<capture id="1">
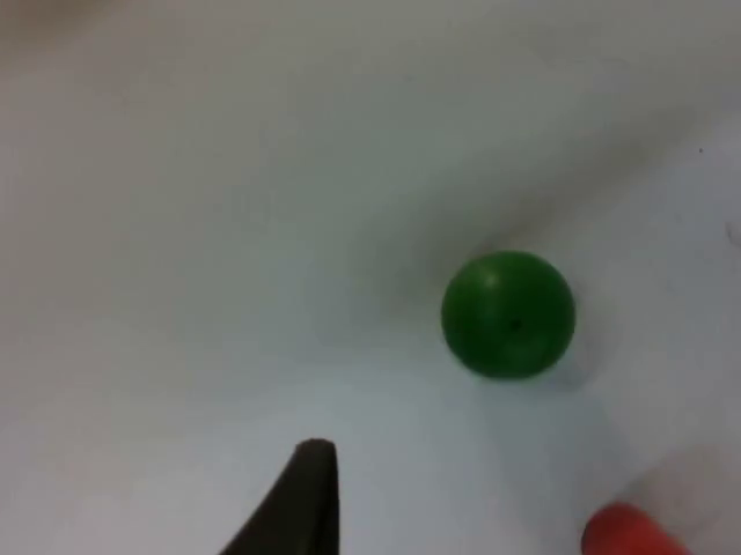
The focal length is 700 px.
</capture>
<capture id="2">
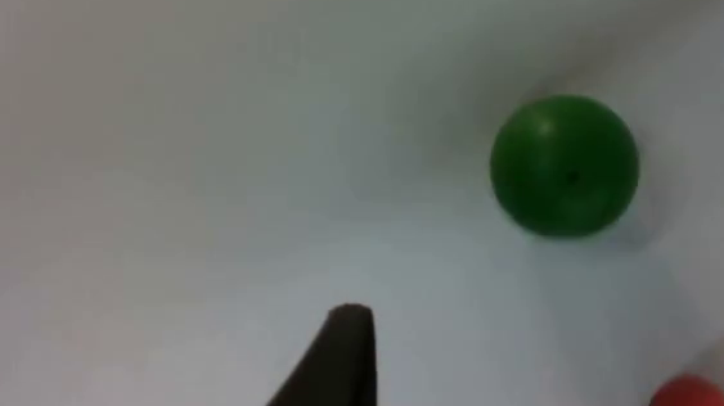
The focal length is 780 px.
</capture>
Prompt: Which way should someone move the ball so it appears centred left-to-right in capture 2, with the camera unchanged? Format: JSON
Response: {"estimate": "left"}

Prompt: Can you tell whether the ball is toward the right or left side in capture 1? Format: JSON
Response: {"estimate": "right"}

